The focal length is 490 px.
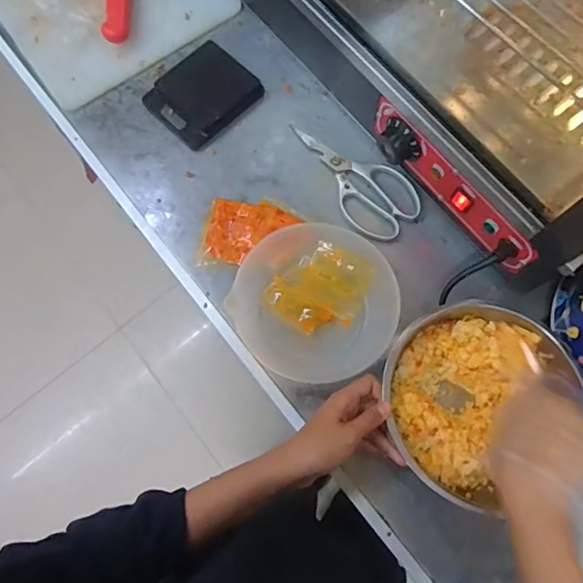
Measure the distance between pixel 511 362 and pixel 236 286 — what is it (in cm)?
30.3

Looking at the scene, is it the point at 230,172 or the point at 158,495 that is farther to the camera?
the point at 230,172

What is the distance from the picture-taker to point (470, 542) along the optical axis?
0.480 meters

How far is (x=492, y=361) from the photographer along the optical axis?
516mm

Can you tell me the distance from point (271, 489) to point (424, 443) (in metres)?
0.170

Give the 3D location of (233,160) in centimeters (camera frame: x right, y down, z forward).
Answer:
(-7.3, -16.5, 61.5)

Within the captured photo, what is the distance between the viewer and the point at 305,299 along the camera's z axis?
0.560m

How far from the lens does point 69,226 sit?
2162mm

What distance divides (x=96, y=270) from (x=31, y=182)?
595mm

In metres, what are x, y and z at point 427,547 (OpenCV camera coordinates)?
(0.136, 0.257, 0.489)

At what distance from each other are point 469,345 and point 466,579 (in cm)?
22.8

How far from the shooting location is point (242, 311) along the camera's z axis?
54.3 cm

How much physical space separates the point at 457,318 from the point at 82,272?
2.145 metres

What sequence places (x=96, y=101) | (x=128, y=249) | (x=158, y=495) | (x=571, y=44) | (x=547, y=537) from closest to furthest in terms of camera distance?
(x=547, y=537)
(x=158, y=495)
(x=571, y=44)
(x=96, y=101)
(x=128, y=249)

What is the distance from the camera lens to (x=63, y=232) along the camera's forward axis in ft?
7.058

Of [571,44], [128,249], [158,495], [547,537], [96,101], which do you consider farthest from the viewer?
[128,249]

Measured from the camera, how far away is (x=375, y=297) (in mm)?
548

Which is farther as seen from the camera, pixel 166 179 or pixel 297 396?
pixel 166 179

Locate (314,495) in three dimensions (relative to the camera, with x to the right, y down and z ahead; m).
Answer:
(0.024, 0.213, 0.510)

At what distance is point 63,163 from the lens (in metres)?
1.900

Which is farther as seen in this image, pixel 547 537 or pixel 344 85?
pixel 344 85

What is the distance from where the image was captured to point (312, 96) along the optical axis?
2.123 feet

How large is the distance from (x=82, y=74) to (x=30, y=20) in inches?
4.31
